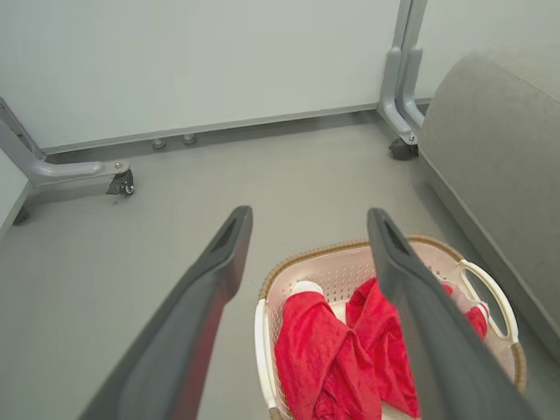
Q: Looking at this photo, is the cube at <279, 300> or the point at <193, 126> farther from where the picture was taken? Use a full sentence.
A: No cube in view, so I can't say.
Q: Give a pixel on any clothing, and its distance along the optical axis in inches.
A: <312, 350>, 14.0 in
